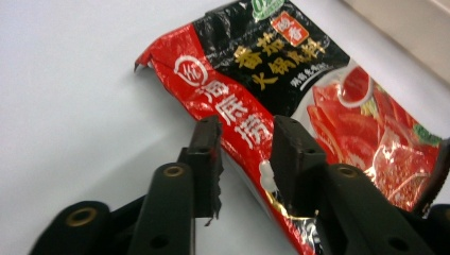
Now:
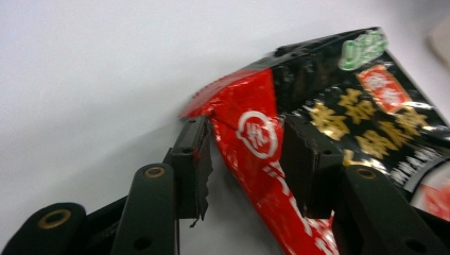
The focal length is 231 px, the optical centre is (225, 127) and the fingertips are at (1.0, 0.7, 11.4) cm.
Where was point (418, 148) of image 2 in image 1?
[314, 63]
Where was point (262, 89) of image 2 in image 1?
[189, 39]
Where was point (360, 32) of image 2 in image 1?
out of view
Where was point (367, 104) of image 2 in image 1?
[279, 42]
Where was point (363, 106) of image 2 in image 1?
[275, 44]
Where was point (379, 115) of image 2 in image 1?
[286, 47]
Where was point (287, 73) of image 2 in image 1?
[207, 26]
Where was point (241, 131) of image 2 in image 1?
[177, 70]
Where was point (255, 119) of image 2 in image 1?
[188, 62]
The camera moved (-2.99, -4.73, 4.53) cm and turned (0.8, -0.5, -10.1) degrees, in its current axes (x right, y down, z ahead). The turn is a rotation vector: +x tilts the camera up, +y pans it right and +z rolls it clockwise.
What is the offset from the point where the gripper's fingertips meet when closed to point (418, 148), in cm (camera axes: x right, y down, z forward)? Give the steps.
Same point in image 1: (314, 63)
Lens distortion: small
With the camera's turn undone = (314, 63) rotated by (-0.8, 0.5, 10.1) degrees = (326, 83)
Shift in x = 326 - 418 = -92 px
Pixels from centre = 326 - 225 = 101 px
Depth = (focal length · move right - pixels from centre · move ahead) / shift = (231 · (-2.99) - 101 · 4.53) / (-92) = (-690.69 - 457.53) / (-92) = -1148.22 / (-92) = 12.5 cm
Right of the camera ≈ 10.6 cm
Down from the camera ≈ 1.1 cm
From the fingertips = (right, down, depth) - fingertips = (10.6, 1.1, 12.5) - (1.0, 0.7, 11.4) = (9.6, 0.4, 1.1) cm
Between the fingers? no
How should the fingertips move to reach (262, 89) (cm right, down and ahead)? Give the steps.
Same point in image 1: (189, 39)
Lens distortion: small
With the camera's turn undone = (189, 39) rotated by (-0.8, 0.5, 10.1) degrees = (207, 38)
Shift in x = 207 - 262 = -55 px
Pixels from centre = 207 - 225 = -18 px
Depth = (focal length · move right - pixels from centre · move ahead) / shift = (231 · (-2.99) - (-18) · 4.53) / (-55) = (-690.69 - (-81.54)) / (-55) = -609.15 / (-55) = 11.1 cm
Right of the camera = (x - centre x) · depth / focal length = (262 - 225) · 11.1 / 231 = 1.8 cm
Down from the camera = (y - centre y) · depth / focal length = (89 - 127) · 11.1 / 231 = -1.8 cm
From the fingertips = (right, down, depth) - fingertips = (1.8, -1.8, 11.1) - (1.0, 0.7, 11.4) = (0.8, -2.5, -0.3) cm
Between the fingers? no
